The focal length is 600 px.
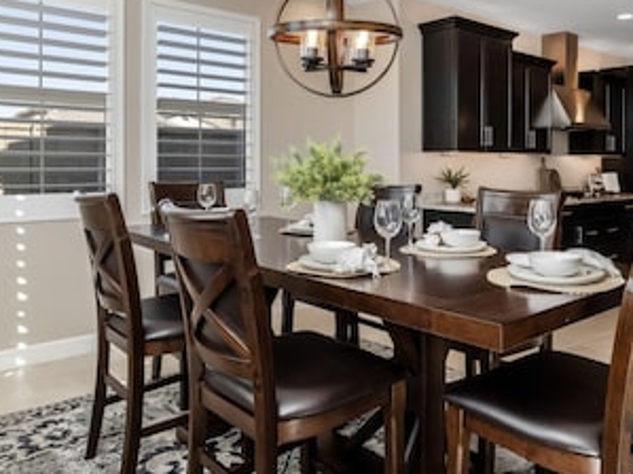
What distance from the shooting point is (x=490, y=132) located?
5070mm

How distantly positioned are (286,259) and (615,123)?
18.9 feet

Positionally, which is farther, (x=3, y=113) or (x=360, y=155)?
(x=3, y=113)

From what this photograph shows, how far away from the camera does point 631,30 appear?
5679mm

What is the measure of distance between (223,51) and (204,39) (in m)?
0.16

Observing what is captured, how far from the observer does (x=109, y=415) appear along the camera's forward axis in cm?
312

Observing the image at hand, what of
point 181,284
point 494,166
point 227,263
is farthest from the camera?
point 494,166

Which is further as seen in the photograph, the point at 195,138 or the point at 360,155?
the point at 195,138

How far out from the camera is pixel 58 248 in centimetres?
399

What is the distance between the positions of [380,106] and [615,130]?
3.25 m

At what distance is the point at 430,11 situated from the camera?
4995 millimetres

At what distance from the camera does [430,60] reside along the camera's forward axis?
4.93 meters

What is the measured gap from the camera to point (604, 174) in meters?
6.42

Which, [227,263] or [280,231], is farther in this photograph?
[280,231]

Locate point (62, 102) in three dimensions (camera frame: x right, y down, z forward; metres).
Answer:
(-1.54, -0.85, 3.88)

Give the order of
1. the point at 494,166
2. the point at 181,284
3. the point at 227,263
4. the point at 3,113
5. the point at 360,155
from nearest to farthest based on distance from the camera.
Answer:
the point at 227,263
the point at 181,284
the point at 360,155
the point at 3,113
the point at 494,166

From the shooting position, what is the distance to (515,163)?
5.93 meters

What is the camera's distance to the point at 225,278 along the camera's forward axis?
1648 mm

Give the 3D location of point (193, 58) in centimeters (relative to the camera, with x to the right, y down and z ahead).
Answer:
(-85, -129, 433)

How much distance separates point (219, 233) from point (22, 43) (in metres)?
2.80

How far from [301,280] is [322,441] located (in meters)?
0.82

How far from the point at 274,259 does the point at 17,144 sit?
93.7 inches

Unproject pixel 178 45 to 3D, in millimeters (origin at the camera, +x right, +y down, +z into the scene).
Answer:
(-945, -1360, 4265)
